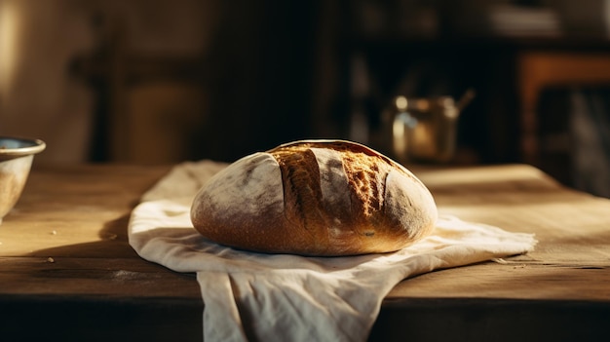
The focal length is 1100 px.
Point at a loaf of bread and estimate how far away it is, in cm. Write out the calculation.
Pixel: (314, 201)
Edges: (193, 203), (433, 201)
Span in the image = sqrt((433 - 193)^2 + (203 - 201)^2) = 240 px
Real span ≈ 24.5 cm
Distance from the camera = focal length * real span / span in the image = 1100 * 24.5 / 240 = 112.3 cm
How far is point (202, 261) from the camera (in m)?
1.07
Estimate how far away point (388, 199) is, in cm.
112.3
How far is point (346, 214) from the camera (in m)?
1.10
